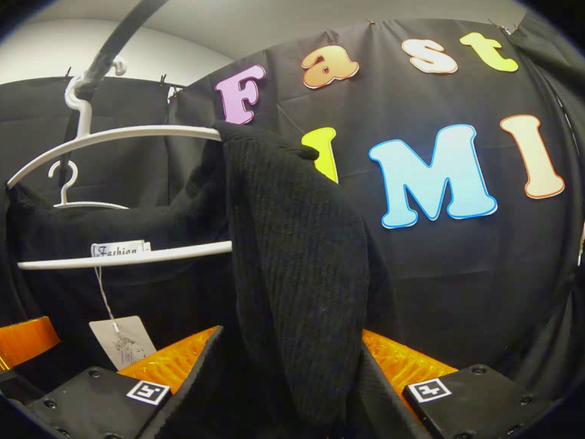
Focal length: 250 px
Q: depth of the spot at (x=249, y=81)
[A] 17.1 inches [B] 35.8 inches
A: B
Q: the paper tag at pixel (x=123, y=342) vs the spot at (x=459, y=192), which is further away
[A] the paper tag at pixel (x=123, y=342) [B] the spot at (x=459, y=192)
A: B
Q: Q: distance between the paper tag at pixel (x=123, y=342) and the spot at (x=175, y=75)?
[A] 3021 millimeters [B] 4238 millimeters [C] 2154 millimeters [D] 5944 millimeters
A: A
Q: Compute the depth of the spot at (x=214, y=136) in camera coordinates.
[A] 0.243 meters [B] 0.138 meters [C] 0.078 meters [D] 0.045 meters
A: B
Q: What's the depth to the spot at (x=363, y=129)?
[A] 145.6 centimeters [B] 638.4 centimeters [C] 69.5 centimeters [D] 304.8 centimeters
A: C
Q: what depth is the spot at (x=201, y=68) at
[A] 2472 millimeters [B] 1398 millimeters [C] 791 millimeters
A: A
